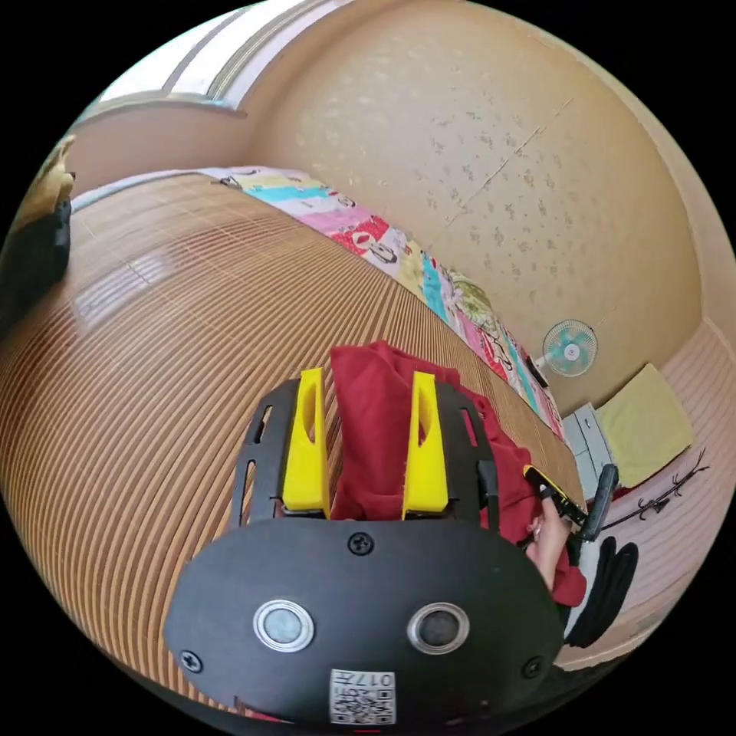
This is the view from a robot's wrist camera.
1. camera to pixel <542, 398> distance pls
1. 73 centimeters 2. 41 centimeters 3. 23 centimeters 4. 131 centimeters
4
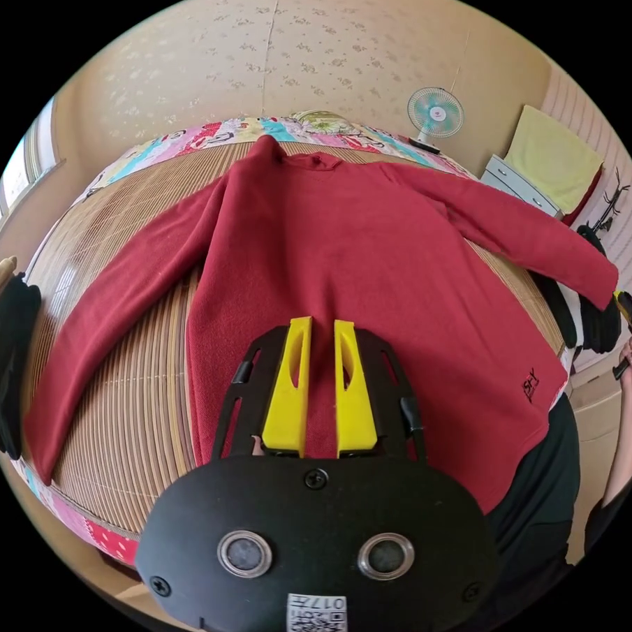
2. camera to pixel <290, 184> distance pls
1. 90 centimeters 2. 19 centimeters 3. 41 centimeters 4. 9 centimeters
3
